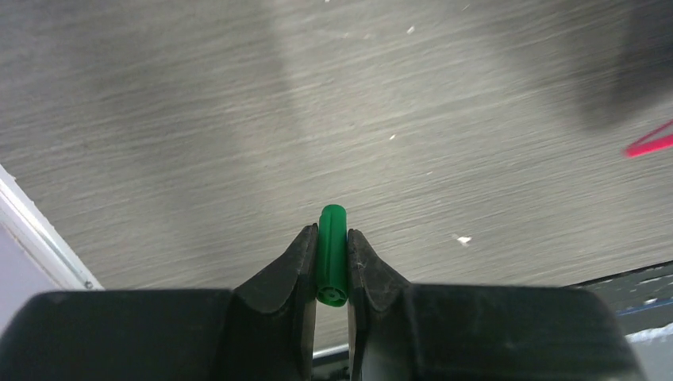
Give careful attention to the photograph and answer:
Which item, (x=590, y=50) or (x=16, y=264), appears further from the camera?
(x=16, y=264)

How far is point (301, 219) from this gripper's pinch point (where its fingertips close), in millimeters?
138

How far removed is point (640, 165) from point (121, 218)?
17.09 inches

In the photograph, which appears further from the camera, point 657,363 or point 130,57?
point 657,363

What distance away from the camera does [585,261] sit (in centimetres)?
34.6

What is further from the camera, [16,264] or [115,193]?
[16,264]

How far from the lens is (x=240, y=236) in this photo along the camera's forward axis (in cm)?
28.8

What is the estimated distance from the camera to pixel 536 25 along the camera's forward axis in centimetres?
22.6

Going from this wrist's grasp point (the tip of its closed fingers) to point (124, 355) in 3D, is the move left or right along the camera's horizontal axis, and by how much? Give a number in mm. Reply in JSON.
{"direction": "left", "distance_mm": 16}

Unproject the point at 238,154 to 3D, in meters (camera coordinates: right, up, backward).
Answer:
(-0.071, 0.028, -0.251)

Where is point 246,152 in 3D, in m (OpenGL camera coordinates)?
(-0.065, 0.029, -0.251)

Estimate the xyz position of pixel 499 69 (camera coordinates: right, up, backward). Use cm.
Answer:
(11.4, 8.6, -23.8)

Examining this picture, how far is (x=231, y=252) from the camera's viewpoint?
0.968ft

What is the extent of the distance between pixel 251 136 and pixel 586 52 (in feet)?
0.797

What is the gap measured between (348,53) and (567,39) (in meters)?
0.152

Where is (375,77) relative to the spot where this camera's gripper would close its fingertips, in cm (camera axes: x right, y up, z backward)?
(2.9, 9.6, -8.3)

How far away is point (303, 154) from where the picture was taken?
10.08 inches

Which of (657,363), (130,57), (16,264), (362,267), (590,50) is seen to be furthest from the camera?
(657,363)

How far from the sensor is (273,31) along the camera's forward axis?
212 mm

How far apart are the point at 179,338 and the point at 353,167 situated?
0.238 meters

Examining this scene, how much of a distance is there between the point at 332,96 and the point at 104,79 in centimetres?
14.7

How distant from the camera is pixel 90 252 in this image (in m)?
0.281

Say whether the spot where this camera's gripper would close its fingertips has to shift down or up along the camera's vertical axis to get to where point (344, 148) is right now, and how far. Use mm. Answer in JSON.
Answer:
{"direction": "up", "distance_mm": 51}

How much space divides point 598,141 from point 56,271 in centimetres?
46.5

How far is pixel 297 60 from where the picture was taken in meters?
0.222

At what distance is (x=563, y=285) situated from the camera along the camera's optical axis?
36.1 centimetres

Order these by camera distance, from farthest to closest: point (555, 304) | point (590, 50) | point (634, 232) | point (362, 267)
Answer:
point (634, 232)
point (590, 50)
point (362, 267)
point (555, 304)
